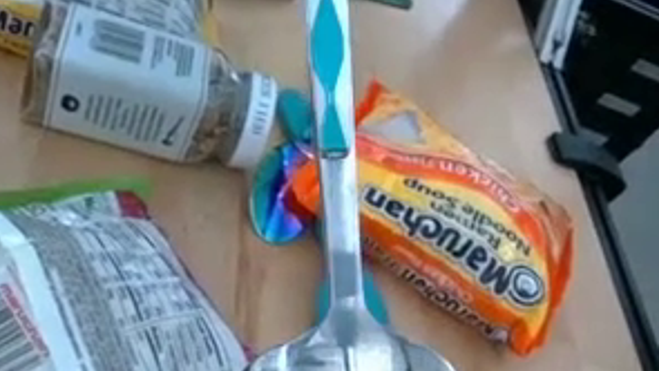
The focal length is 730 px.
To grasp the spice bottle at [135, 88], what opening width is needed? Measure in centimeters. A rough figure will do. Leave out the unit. 5
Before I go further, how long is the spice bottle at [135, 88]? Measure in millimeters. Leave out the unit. 104
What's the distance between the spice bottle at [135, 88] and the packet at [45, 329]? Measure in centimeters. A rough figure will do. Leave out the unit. 13
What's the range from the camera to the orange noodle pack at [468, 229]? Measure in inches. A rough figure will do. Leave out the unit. 13
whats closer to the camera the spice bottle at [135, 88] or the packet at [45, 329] packet
